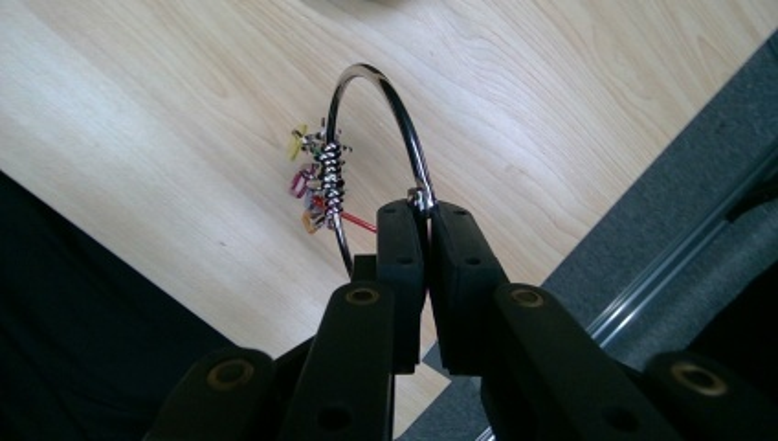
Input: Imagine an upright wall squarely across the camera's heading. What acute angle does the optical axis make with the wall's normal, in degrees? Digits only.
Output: 78
